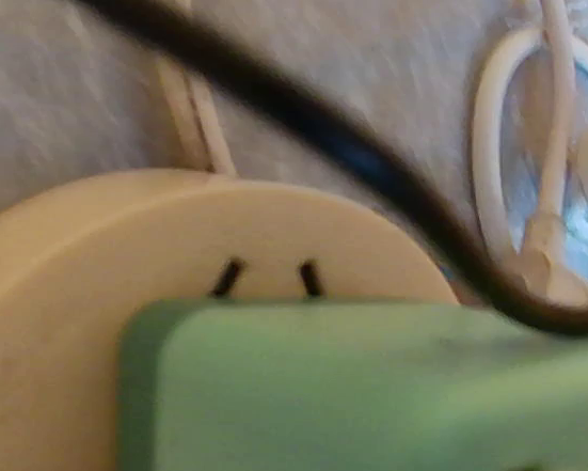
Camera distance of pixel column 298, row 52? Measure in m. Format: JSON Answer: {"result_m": 0.136}
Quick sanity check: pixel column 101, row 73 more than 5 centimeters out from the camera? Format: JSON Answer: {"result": true}
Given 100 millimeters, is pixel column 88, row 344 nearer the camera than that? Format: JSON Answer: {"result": true}
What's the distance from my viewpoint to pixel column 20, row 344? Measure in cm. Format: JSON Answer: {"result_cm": 7.2}
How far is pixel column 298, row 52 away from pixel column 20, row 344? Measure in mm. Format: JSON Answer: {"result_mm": 85}
